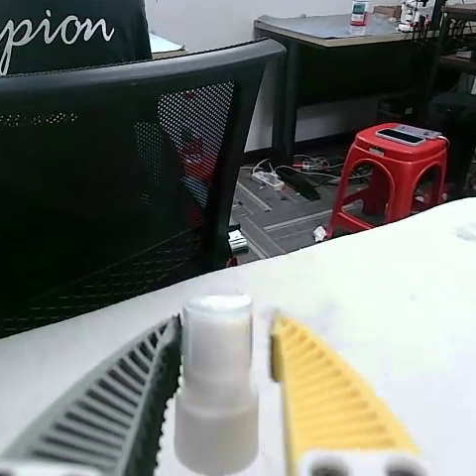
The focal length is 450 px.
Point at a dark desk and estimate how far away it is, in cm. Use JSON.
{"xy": [335, 30], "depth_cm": 176.4}
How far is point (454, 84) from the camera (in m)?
1.68
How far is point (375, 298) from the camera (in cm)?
37.2
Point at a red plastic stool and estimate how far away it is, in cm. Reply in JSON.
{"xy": [402, 163], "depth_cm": 143.1}
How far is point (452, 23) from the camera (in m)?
1.61
